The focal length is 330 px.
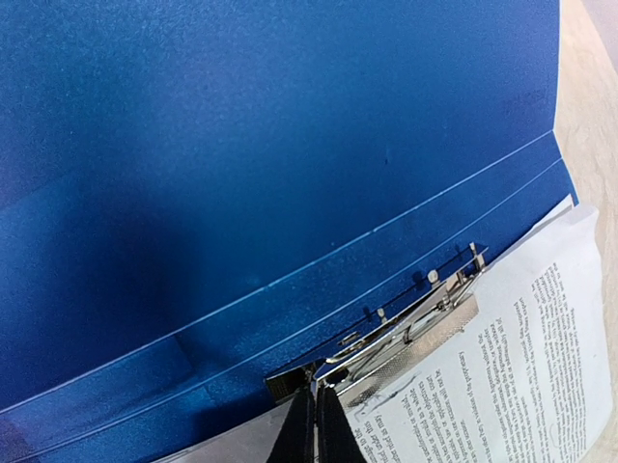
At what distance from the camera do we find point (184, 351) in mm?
87

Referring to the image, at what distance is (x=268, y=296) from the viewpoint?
0.096 meters

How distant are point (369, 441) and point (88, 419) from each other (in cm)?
9.5

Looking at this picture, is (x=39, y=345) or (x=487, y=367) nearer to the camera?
(x=39, y=345)

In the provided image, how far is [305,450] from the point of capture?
0.060m

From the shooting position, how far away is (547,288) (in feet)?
0.464

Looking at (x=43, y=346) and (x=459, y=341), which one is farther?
(x=459, y=341)

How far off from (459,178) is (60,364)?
0.156m

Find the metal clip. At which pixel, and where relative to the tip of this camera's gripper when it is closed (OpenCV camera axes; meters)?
(414,313), offset (0.037, -0.022, 0.021)

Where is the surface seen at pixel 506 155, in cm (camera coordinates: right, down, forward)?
(9.5, -3.6, 13.7)

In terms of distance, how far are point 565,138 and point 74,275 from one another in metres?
0.255

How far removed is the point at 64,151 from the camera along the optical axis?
0.053 meters

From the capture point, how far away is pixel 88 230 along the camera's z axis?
6.4 cm

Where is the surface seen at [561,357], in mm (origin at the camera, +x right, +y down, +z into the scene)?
(147, 74, 144)

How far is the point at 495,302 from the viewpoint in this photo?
0.126 meters

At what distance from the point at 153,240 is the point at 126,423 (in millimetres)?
60

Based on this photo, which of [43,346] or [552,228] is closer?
[43,346]

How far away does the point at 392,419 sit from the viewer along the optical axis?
105 mm
